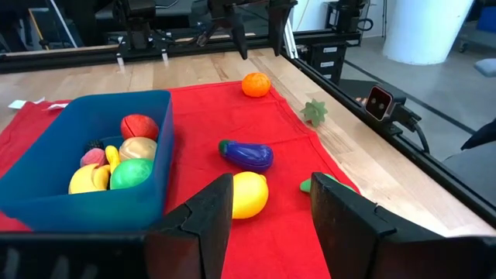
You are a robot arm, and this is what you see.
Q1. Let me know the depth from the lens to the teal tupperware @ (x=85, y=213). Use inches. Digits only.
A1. 8.2

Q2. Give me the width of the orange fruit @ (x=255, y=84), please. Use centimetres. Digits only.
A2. 5.4

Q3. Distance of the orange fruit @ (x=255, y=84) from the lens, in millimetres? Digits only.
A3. 452

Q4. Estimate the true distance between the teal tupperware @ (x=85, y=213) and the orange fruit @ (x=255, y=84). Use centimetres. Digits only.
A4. 32.8

